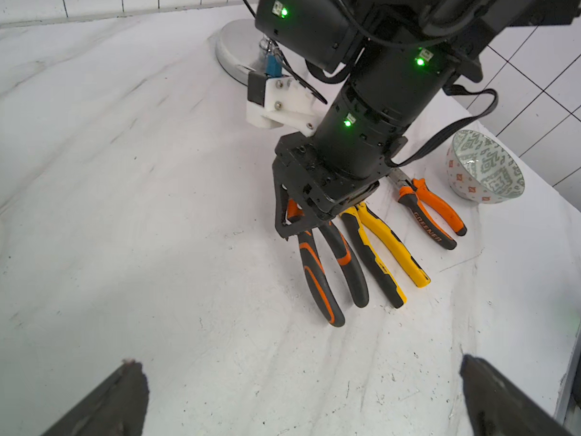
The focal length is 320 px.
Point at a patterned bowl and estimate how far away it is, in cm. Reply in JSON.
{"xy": [494, 174], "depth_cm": 50.2}
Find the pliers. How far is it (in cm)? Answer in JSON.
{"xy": [414, 192], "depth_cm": 43.0}
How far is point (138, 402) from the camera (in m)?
0.092
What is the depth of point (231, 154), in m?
0.385
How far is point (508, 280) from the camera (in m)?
0.424
